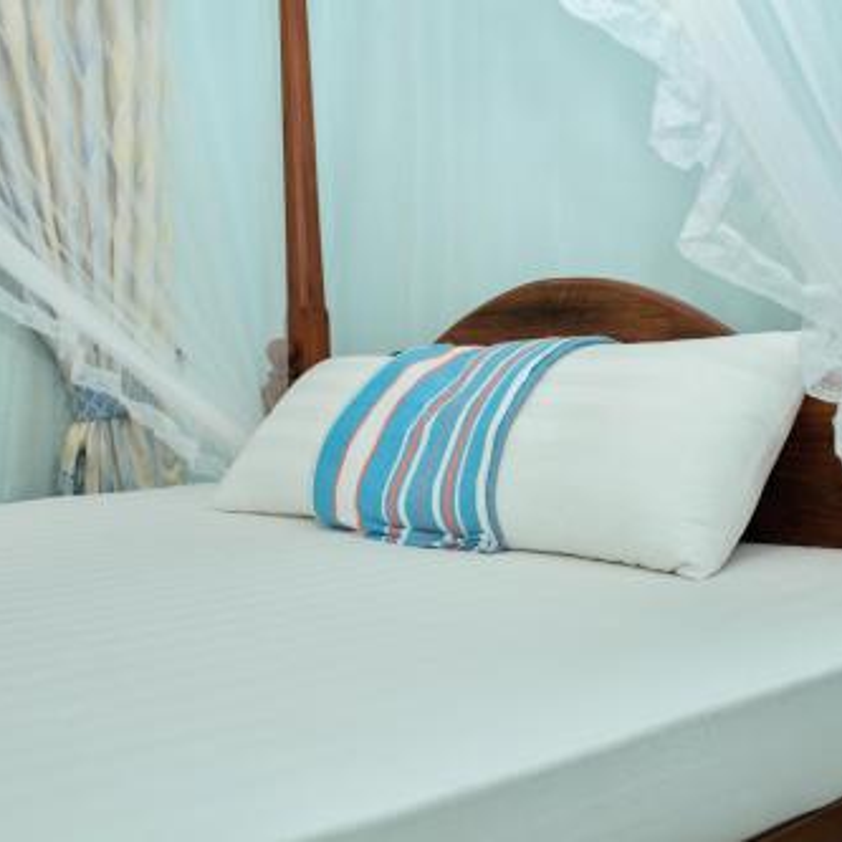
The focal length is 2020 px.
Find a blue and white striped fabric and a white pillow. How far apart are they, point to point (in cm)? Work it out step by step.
Blue and white striped fabric: at (431, 443), depth ≈ 306.2 cm
White pillow: at (590, 451), depth ≈ 290.5 cm
Difference across the image ≈ 23.5 cm
Depth difference = 306.2 - 290.5 = 15.7 cm
Straight-line distance = sqrt(difference across the image^2 + depth difference^2) = sqrt(23.5^2 + 15.7^2) = 28.3 cm
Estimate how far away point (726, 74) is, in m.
2.577
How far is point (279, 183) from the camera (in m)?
3.719
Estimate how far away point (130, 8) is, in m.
3.336
